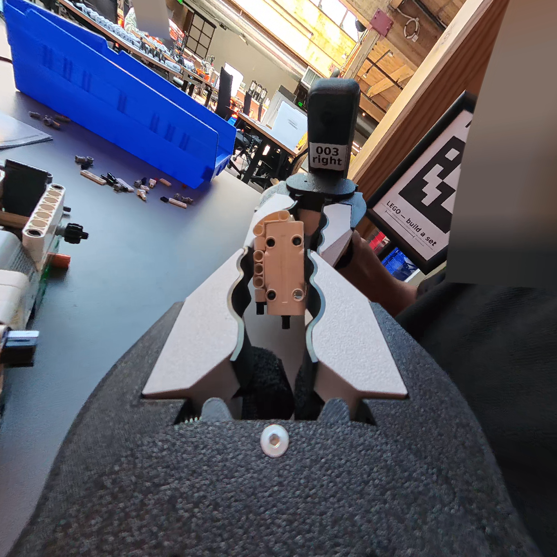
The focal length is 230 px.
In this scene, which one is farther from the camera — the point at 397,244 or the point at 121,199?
the point at 397,244

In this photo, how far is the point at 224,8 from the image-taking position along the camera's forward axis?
16.313 ft

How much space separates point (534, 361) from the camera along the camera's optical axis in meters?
0.15

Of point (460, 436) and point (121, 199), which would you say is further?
point (121, 199)

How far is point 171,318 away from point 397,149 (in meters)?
0.80

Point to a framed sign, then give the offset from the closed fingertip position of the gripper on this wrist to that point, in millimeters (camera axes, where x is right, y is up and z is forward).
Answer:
(428, 193), offset (350, 186, 395)

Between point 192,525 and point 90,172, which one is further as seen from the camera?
point 90,172

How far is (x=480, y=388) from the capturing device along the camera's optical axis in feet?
0.56

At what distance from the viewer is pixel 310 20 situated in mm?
4933

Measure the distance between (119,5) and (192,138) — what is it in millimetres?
5058

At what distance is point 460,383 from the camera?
18.2 cm

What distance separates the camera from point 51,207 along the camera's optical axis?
130 millimetres

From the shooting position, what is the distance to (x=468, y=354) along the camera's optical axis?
0.633 feet

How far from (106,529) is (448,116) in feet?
2.41

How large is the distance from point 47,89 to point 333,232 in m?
0.46

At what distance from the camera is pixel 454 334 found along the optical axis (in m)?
0.21

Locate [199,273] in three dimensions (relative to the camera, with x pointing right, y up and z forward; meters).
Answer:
(-0.087, 0.006, 0.256)

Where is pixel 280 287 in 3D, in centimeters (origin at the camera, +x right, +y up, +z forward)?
(0.1, -0.5, 13.7)

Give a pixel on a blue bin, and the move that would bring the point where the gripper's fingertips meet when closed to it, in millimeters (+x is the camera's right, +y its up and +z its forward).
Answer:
[105, 84], offset (-239, 254, 171)
